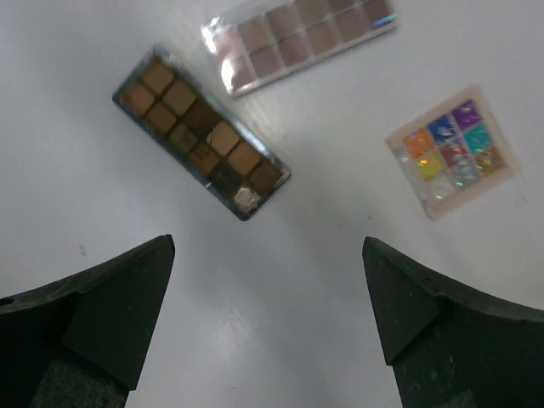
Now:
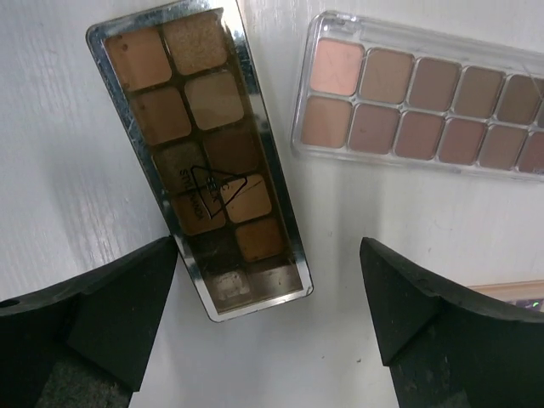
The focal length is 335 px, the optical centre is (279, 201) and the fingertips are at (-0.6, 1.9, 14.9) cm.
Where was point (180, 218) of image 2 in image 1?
[197, 168]
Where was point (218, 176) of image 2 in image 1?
[201, 133]
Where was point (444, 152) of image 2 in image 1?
[315, 49]
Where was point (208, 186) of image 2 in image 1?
[199, 141]
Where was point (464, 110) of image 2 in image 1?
[309, 21]
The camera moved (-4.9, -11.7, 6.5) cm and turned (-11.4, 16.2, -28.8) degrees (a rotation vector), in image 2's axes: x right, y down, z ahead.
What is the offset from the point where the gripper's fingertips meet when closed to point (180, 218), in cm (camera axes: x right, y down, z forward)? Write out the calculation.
Same point in image 1: (197, 168)
Lens distortion: small
Corrected for the turn = (197, 168) rotated by (11.4, -16.2, 28.8) degrees = (133, 25)
Parallax in y = 25 - 218 = -193 px
Pixels from centre = 25 - 201 = -176 px
Depth = (focal length × move down - pixels from centre × move ahead) / parallax = (335 × (-11.7) - (-176) × 6.5) / (-193) = (-3919.5 - (-1144)) / (-193) = -2775.5 / (-193) = 14.4 cm
Right of the camera = (x - centre x) × depth / focal length = (180 - 279) × 14.4 / 335 = -4.3 cm
Down from the camera = (y - centre y) × depth / focal length = (218 - 201) × 14.4 / 335 = 0.7 cm
Offset = (right, down, depth) - fingertips = (-4.3, 0.7, 14.4) - (-0.6, 1.9, 14.9) = (-3.7, -1.2, -0.5) cm
Between the fingers? maybe
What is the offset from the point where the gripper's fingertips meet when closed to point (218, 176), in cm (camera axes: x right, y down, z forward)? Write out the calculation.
Same point in image 1: (201, 133)
Lens distortion: small
Corrected for the turn = (201, 133) rotated by (11.4, -16.2, 28.8) degrees = (156, -11)
Parallax in y = -11 - 176 = -187 px
Pixels from centre = -11 - 201 = -212 px
Depth = (focal length × move down - pixels from centre × move ahead) / parallax = (335 × (-11.7) - (-212) × 6.5) / (-187) = (-3919.5 - (-1378)) / (-187) = -2541.5 / (-187) = 13.6 cm
Right of the camera = (x - centre x) × depth / focal length = (218 - 279) × 13.6 / 335 = -2.5 cm
Down from the camera = (y - centre y) × depth / focal length = (176 - 201) × 13.6 / 335 = -1.0 cm
Offset = (right, down, depth) - fingertips = (-2.5, -1.0, 13.6) - (-0.6, 1.9, 14.9) = (-1.9, -2.9, -1.3) cm
Between the fingers? no
